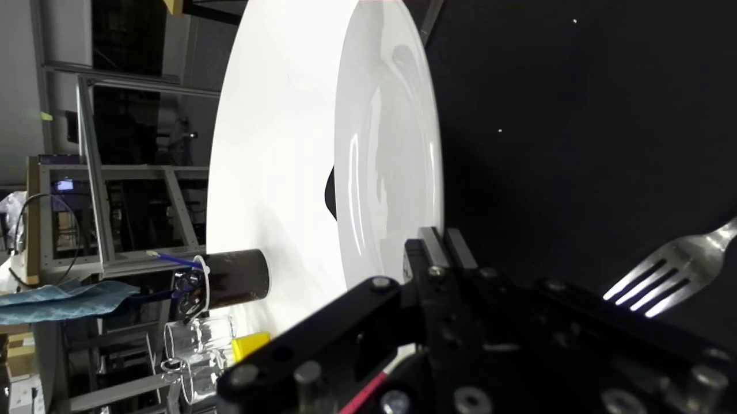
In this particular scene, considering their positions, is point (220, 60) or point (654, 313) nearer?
point (654, 313)

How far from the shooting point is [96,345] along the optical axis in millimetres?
3793

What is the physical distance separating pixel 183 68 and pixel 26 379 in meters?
2.75

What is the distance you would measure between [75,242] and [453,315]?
466.7cm

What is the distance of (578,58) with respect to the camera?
239 mm

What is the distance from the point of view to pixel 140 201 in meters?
2.44

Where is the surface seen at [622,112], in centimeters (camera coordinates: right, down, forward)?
(14.7, -5.3, 22.2)

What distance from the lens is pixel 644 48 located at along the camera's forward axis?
0.21m

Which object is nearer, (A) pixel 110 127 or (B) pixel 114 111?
(A) pixel 110 127

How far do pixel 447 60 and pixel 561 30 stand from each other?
0.09m

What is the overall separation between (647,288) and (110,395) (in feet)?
10.64

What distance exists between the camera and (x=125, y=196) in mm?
2402

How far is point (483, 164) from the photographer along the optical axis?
0.30 m

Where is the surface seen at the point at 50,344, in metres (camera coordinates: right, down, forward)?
(-1.632, 0.724, 2.060)

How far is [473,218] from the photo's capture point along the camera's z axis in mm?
306

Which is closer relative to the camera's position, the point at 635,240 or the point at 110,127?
the point at 635,240

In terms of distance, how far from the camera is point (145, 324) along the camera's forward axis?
399.0cm
